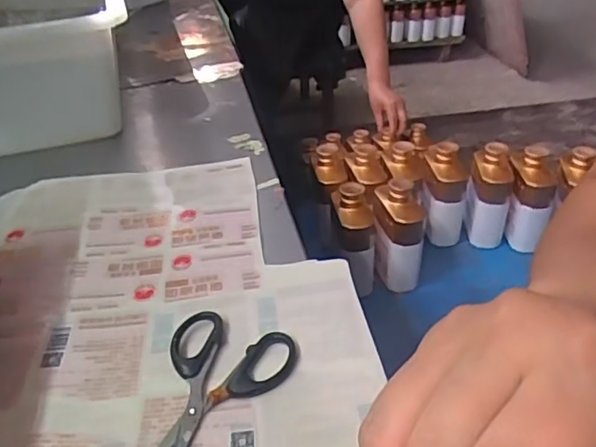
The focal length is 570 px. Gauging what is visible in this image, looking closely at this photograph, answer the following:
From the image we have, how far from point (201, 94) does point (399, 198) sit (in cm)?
33.4

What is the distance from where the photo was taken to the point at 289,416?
13.12 inches

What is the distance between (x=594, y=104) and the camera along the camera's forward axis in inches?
76.18

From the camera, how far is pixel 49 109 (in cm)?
64.5

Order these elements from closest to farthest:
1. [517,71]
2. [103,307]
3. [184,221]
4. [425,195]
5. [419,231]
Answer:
[103,307] < [184,221] < [419,231] < [425,195] < [517,71]

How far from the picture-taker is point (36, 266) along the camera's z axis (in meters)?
0.470

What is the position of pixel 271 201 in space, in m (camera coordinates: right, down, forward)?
(-0.025, -0.021, 0.540)

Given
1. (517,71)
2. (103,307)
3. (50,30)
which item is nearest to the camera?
(103,307)

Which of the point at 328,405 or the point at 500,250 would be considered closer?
the point at 328,405

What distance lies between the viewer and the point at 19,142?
2.167 feet

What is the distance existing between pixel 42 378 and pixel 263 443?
0.157m

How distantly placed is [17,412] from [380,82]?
1.287 meters

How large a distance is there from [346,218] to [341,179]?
0.137 metres

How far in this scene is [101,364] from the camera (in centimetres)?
38.0

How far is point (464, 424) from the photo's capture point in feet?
0.460

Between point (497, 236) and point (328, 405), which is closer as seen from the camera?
point (328, 405)

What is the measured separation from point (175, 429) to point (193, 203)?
0.256 m

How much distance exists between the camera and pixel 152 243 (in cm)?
49.5

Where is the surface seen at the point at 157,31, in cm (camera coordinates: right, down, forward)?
(-26.6, -36.3, 108.2)

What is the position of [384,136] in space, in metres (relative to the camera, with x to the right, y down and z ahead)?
(0.221, -0.223, 1.472)

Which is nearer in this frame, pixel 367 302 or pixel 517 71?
pixel 367 302

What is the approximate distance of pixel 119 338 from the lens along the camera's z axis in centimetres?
40.0

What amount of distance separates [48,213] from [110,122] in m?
0.186
